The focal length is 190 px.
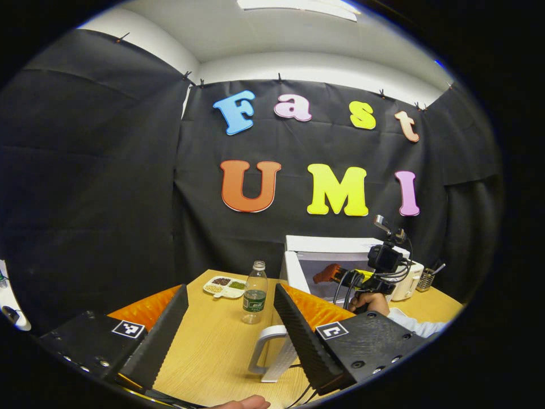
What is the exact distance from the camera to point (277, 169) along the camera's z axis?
0.910 metres

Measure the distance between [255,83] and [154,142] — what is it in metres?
0.766

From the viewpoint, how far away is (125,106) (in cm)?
46.9

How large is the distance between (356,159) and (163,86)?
3.752 feet

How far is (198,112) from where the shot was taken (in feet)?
2.911

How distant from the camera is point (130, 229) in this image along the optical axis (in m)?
0.569

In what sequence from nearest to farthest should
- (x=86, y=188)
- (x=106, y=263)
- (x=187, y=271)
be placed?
(x=86, y=188)
(x=106, y=263)
(x=187, y=271)

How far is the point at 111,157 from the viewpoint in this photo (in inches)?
18.42

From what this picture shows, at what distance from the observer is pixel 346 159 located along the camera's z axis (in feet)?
3.021

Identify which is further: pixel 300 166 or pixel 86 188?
pixel 300 166

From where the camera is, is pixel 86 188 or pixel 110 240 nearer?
pixel 86 188

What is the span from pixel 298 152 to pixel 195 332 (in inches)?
37.88

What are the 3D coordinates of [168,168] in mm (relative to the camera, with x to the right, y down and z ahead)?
(-500, -202, 763)

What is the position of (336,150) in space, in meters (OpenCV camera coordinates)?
(0.369, -0.335, 0.927)

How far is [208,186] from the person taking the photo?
86.2 centimetres

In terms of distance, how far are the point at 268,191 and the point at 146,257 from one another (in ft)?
2.238

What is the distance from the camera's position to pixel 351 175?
90.6cm

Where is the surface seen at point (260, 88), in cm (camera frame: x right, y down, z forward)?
(-3.1, -82.6, 93.1)

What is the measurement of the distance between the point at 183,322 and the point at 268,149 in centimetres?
92.0

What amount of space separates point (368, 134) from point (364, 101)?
1.063 feet

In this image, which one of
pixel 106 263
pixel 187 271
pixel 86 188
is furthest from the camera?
pixel 187 271

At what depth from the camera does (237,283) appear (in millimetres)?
622
